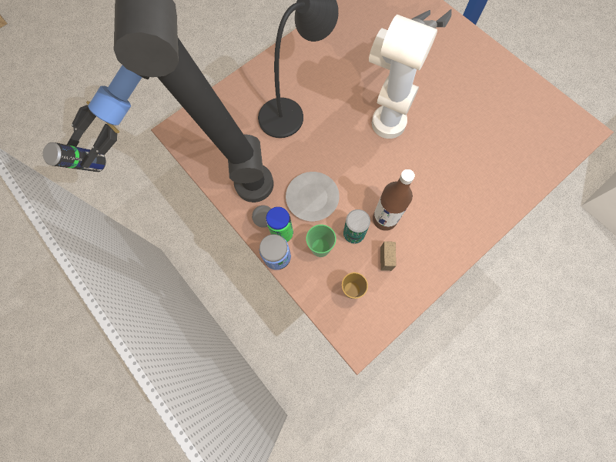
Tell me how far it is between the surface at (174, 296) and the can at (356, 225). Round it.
0.83 m
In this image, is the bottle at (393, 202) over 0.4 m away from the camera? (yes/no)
Yes
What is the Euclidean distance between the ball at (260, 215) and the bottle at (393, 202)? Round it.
0.38 m
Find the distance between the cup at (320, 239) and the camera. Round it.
1.12 m
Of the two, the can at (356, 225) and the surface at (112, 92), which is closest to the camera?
The surface at (112, 92)
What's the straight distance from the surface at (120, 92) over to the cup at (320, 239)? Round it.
0.63 m
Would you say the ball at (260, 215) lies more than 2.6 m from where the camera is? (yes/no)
No
